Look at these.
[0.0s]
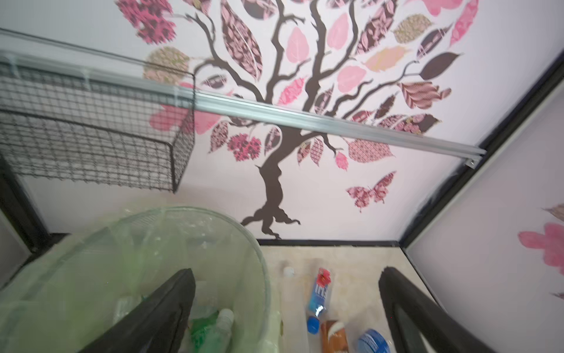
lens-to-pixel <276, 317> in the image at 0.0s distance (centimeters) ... 24
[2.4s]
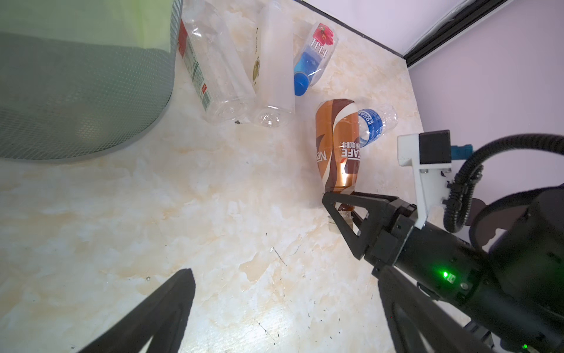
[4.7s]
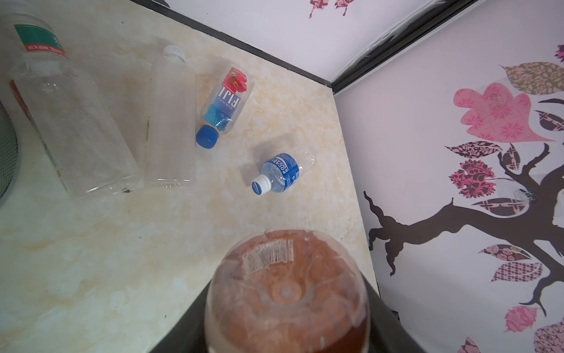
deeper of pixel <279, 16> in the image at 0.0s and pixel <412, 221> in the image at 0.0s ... pixel <412, 221> in the image at 0.0s
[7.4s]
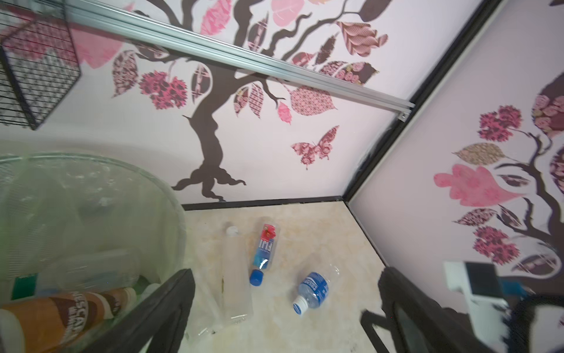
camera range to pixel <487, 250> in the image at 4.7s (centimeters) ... 46
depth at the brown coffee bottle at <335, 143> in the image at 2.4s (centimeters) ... 25
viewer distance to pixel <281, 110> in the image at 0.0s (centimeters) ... 43
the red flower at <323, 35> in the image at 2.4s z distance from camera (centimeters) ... 36
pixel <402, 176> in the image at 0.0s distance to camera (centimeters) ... 67
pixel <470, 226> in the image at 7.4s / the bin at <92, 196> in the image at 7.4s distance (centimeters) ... 83
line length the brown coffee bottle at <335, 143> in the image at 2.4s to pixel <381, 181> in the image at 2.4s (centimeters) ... 24
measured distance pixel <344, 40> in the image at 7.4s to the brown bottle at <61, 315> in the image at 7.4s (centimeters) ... 63
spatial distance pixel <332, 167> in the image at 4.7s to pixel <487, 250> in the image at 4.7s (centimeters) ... 40
